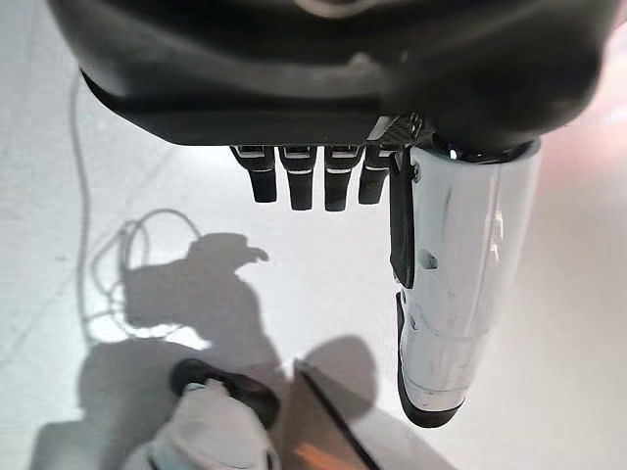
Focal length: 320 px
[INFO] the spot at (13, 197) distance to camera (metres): 0.460
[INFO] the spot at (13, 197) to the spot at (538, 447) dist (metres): 1.161
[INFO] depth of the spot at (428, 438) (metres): 0.653
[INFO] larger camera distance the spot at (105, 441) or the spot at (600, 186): spot at (600, 186)
